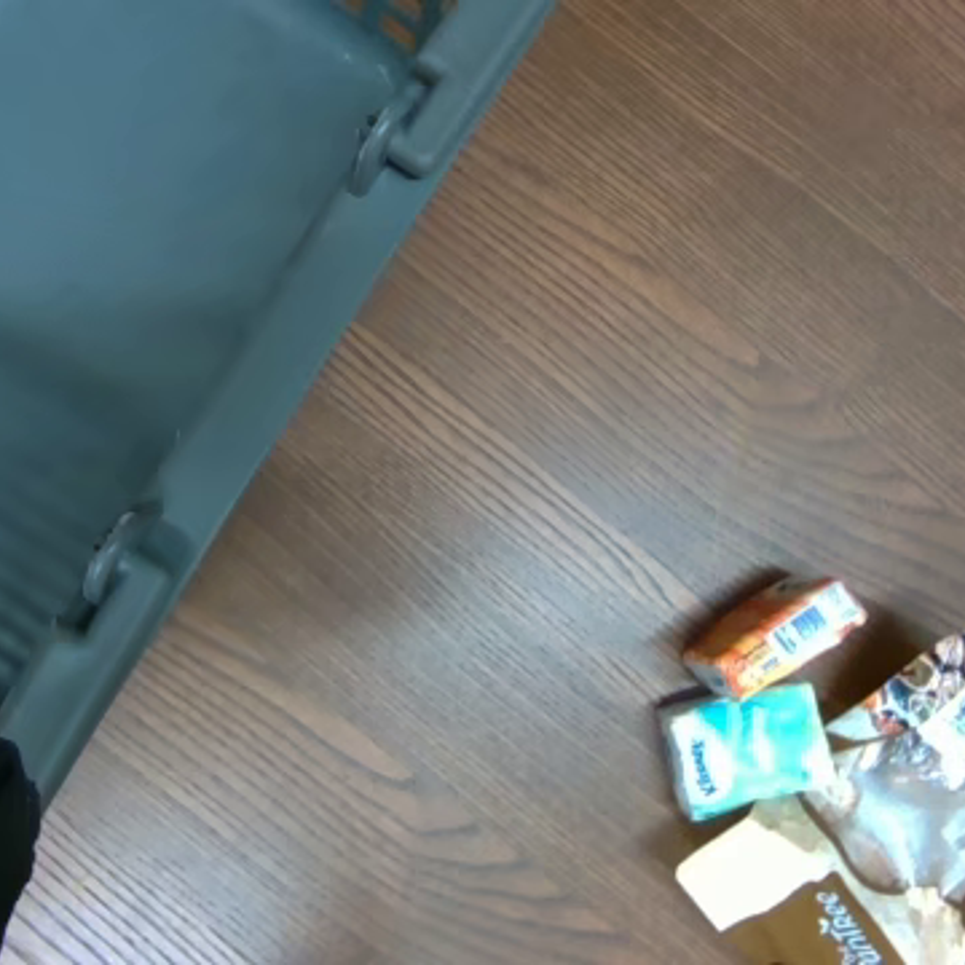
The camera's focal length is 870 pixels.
Toward which side of the frame must the basket located at (4, 226) be moved to get to the green packet? Say left or right.
right
In the image, to move the basket located at (4, 226) to the green packet, is the direction down or up?
down
Given a maximum jaw aperture of 0.9 inches, is the green packet too wide to be grasped between the jaws?
yes
